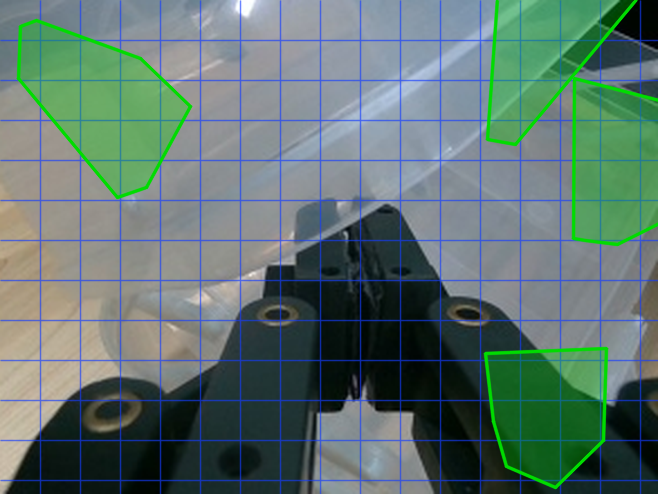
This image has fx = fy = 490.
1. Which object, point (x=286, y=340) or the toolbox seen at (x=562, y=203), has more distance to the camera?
the toolbox seen at (x=562, y=203)
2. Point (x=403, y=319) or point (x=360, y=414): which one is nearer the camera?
point (x=403, y=319)
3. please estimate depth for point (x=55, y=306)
31.3 cm
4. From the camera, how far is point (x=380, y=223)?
11.0 cm
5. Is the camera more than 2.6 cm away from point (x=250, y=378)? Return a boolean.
true
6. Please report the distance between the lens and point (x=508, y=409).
5.9 cm
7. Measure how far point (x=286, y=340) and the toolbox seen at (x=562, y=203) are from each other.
41.4 cm
